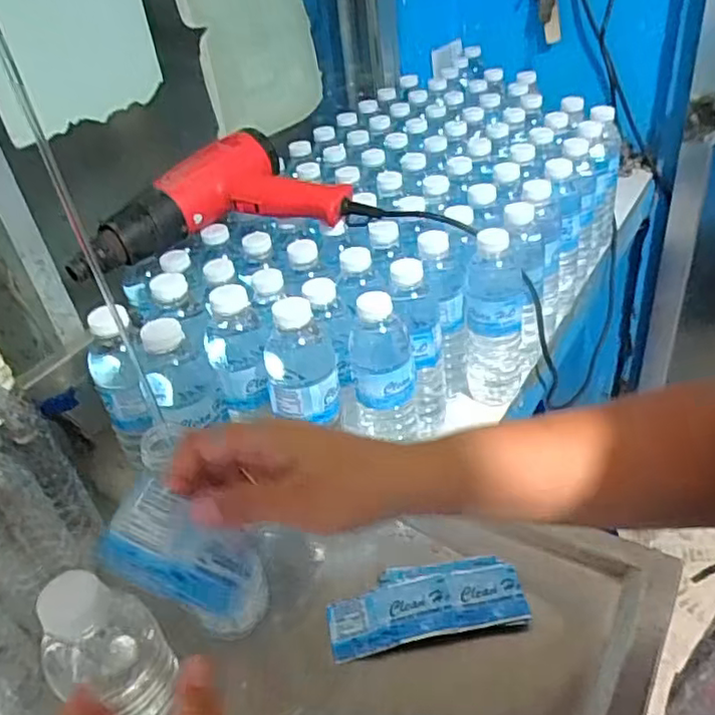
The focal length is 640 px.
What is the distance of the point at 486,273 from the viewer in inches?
27.09

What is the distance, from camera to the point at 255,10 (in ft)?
2.799

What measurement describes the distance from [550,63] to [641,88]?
0.547 feet

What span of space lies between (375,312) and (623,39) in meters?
0.813

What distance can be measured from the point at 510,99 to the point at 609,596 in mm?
752

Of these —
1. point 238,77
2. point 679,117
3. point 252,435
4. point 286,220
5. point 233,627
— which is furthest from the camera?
point 679,117

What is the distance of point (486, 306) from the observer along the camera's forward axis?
660mm

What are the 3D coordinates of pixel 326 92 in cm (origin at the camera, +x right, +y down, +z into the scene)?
(-5.4, -46.9, 113.7)

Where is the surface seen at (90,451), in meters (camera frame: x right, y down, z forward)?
(-0.299, 0.105, 0.719)

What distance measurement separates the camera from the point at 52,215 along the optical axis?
65.4 cm

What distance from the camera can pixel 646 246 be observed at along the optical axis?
1.280 metres

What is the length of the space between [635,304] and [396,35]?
73.6cm

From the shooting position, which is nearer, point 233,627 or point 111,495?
point 233,627

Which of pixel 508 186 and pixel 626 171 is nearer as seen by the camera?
pixel 508 186

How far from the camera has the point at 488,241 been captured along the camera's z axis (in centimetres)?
63.8

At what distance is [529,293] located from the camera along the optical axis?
709 mm

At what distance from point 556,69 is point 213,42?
26.51 inches

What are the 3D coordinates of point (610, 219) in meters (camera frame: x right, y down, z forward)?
(0.378, -0.206, 0.958)

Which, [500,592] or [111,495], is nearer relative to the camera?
[500,592]

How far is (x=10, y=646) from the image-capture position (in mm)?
519

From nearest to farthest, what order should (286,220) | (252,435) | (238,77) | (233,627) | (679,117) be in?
(252,435)
(233,627)
(286,220)
(238,77)
(679,117)

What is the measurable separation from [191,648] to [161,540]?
0.216 metres

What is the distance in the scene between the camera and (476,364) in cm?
72.8
